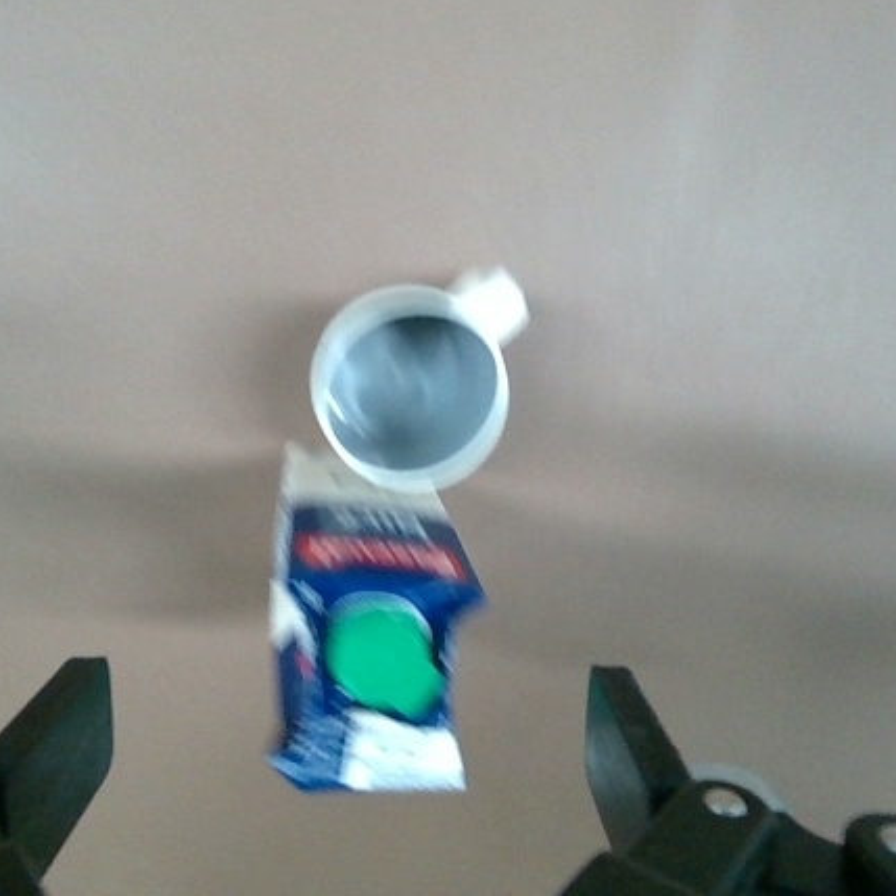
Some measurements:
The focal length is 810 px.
the milk at pixel (370, 656) distance to camera:
26 cm
fingers to the cup at pixel (410, 385) forward along the gripper's pointing direction:
28 cm
required lateral move for the cup at pixel (410, 385):
right
EE vertical move in image to aim at the cup at pixel (410, 385):
up
